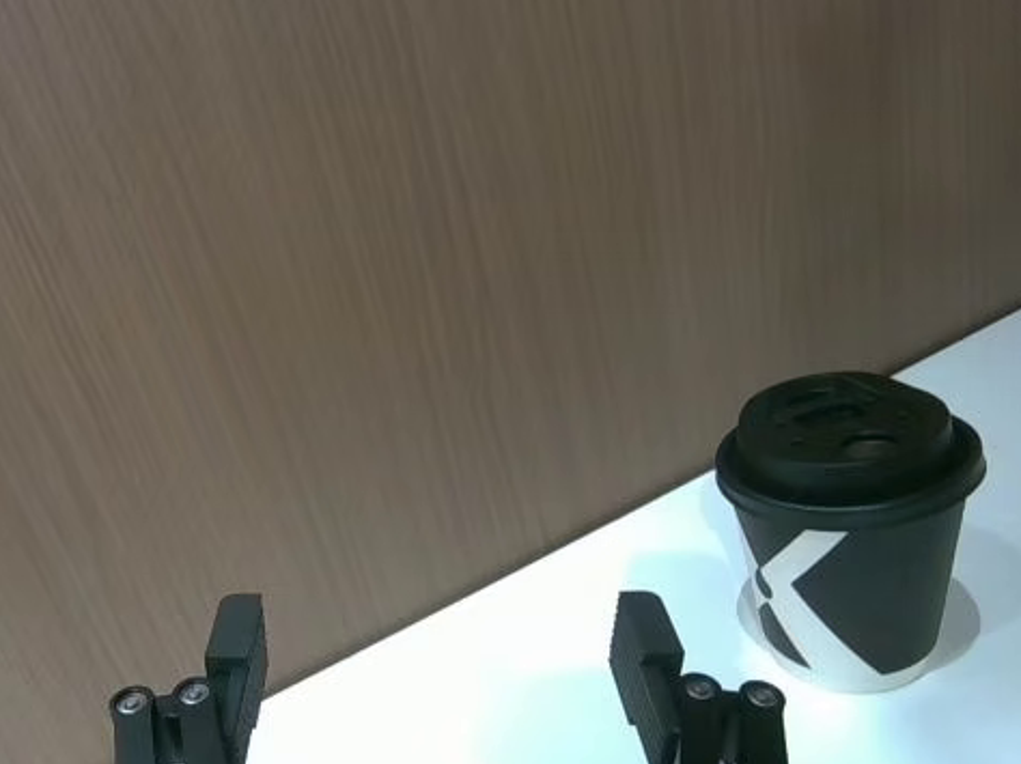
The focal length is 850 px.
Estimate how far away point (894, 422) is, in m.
0.300
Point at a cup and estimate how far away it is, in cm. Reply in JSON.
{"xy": [849, 470], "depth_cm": 28.7}
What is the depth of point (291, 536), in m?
0.410
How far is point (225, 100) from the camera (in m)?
0.339
